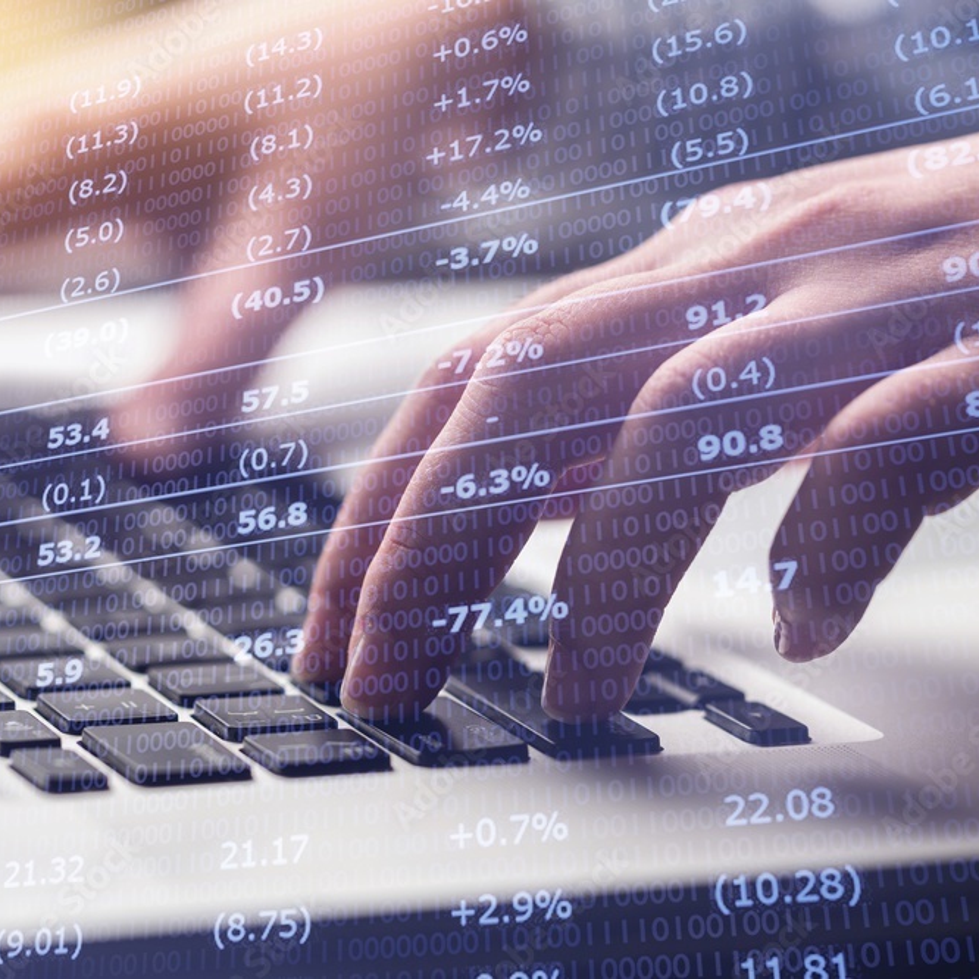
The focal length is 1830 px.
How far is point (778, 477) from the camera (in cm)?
28.1
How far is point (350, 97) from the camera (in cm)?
33.8
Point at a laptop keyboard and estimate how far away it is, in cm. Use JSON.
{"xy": [183, 643], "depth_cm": 31.4}
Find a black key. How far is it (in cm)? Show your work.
Position in the image: (541, 726)
Opposite edges: (450, 678), (660, 750)
Apparent size = √((660 - 450)² + (750 - 678)²) = 222 px
Real size ≈ 3.5 cm
Depth = focal length · real size / apparent size = 1830 · 3.5 / 222 = 28.9 cm
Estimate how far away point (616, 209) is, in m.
0.308
